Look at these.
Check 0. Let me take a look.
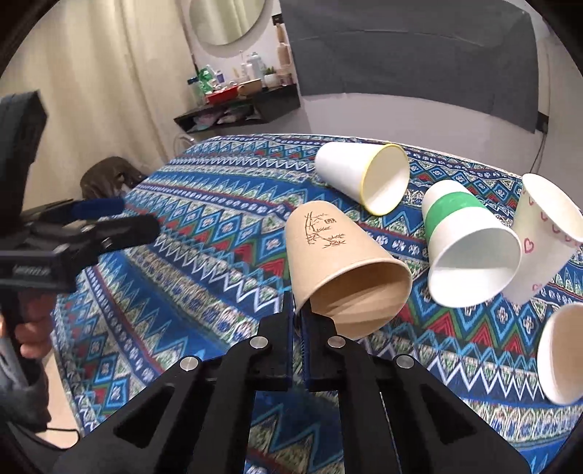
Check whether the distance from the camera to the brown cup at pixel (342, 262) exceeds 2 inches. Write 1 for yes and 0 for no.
1
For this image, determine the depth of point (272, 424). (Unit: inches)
approx. 4.1 inches
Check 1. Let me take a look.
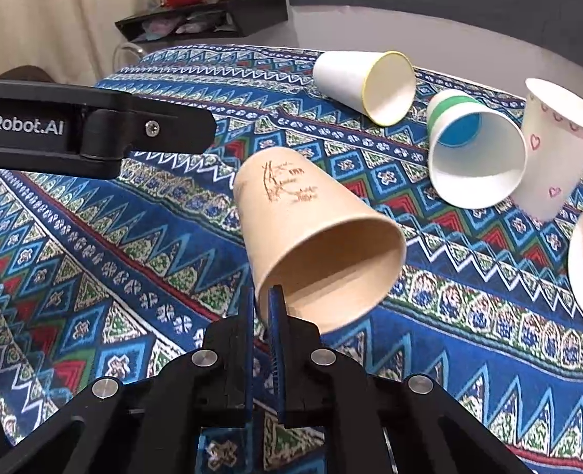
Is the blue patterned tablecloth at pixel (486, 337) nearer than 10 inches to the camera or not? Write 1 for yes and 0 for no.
1
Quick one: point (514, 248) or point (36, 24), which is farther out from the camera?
point (36, 24)
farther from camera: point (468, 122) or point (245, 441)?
point (468, 122)
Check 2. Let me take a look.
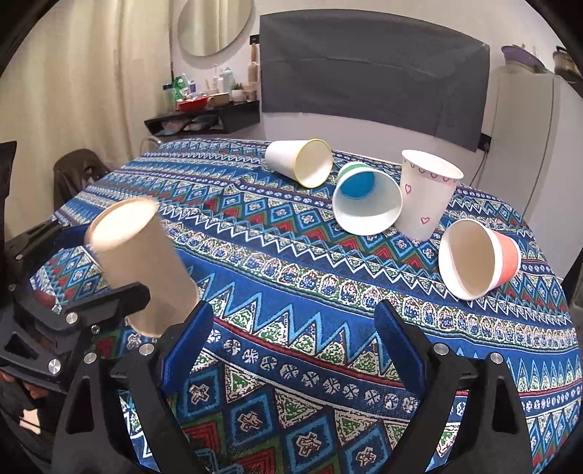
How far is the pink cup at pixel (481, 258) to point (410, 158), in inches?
approx. 4.7 inches
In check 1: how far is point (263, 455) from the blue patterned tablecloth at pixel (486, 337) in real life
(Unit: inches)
approx. 4.9 inches
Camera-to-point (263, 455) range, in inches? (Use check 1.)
approx. 4.5 inches
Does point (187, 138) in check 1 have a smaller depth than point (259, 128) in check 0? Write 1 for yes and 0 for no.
1
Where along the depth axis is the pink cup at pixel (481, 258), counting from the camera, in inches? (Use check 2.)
approx. 5.8 inches
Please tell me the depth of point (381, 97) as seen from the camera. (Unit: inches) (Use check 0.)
approx. 30.3 inches
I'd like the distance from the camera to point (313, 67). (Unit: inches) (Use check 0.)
approx. 31.9 inches
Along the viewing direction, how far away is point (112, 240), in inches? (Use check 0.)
approx. 3.5 inches
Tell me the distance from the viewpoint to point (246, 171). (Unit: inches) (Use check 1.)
approx. 6.4 inches
